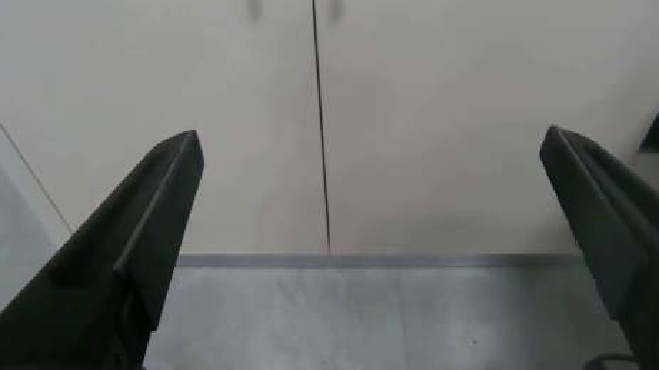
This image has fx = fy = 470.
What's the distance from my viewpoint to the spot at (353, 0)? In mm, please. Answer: 475 mm
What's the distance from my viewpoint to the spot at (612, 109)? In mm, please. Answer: 567 mm
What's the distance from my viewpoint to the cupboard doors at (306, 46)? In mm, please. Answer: 515 mm
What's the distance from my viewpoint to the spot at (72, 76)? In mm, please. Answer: 548 mm
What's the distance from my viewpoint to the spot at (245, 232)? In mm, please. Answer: 759 mm
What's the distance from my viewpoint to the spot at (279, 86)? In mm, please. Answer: 554 mm
